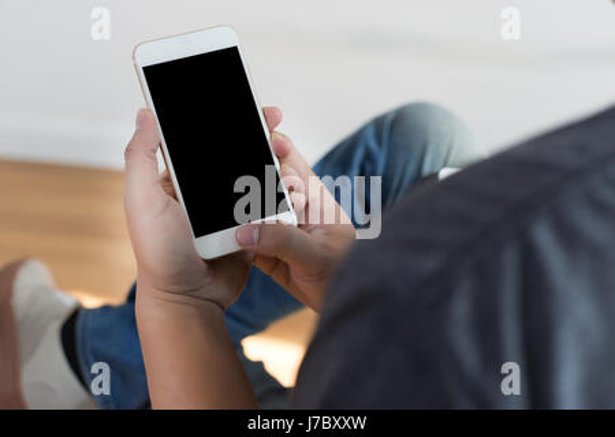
### What is the longest dimension of the white smartphone? Measure in inches. Tell me briefly.
The real-world length of the white smartphone comes to approximately 6.4 in.

### Looking at this photo, what's the depth of the white smartphone? Measure in inches. Tell me briefly.
The white smartphone lies at roughly 26.1 in from the camera.

### Planning a pinch grasp on the white smartphone: how wide is it? Measure in inches. Tell me briefly.
The white smartphone has a width of 3.0 in.

